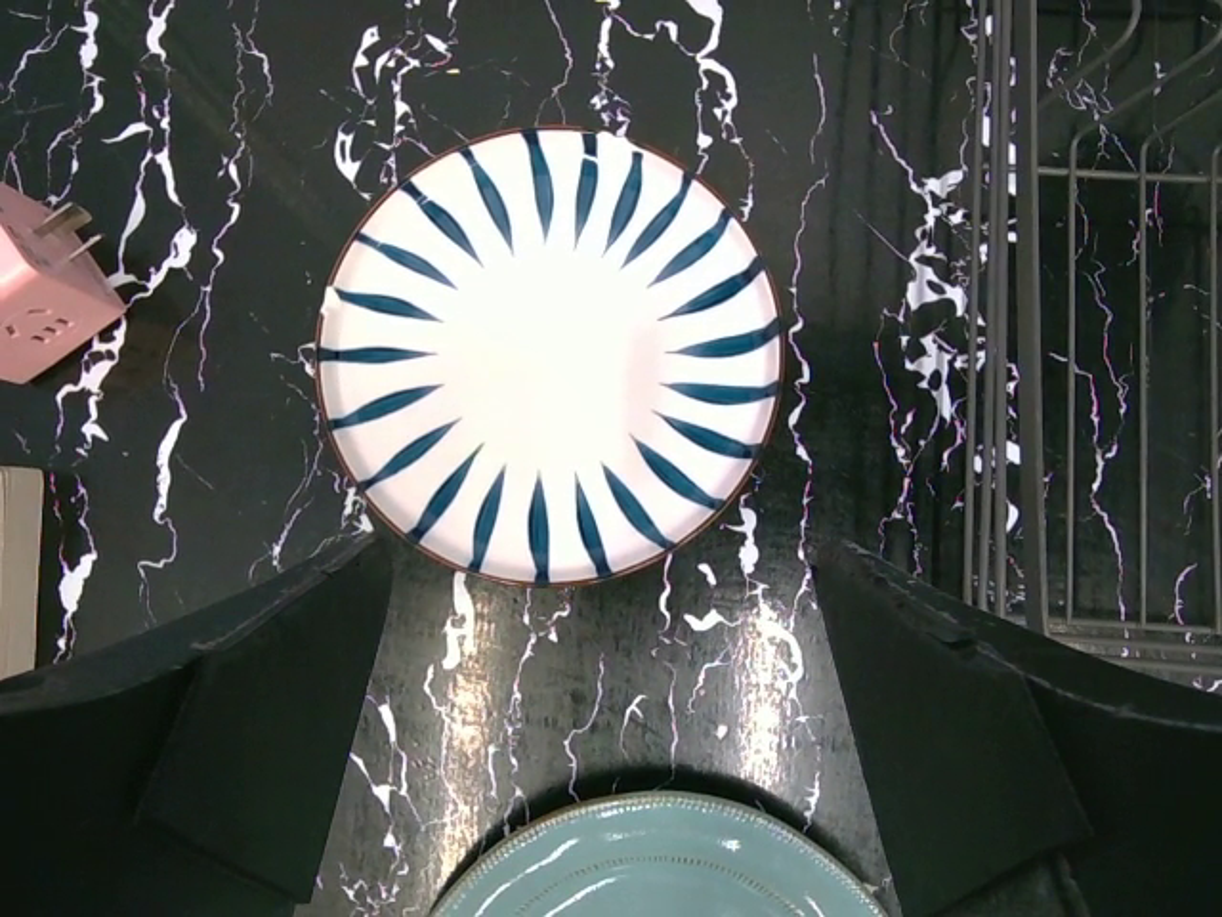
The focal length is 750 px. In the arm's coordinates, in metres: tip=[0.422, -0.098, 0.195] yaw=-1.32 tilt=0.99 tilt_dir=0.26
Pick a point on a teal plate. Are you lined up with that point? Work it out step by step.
Teal plate: at (642, 854)
Going straight down, the gripper lands at: (614, 561)
Gap right in the picture ≈ 0.012 m
Gap up in the picture ≈ -0.122 m
Picture right, in the arm's axes = (cos(yaw), sin(yaw)) = (cos(-1.32), sin(-1.32)) = (0.248, -0.969)
Picture up, in the arm's axes = (-sin(yaw), cos(yaw)) = (0.969, 0.248)
Move = gap right × picture right + gap up × picture up = 0.012 × (0.248, -0.969) + (-0.122) × (0.969, 0.248) = (-0.115, -0.042) m
New position = tip + move = (0.422, -0.098) + (-0.115, -0.042) = (0.307, -0.140) m
Distance to move = √((-0.115)² + (-0.042)²) = 0.122 m
Lined up (within 0.02 m)? 0.122 ≥ 0.02, so no
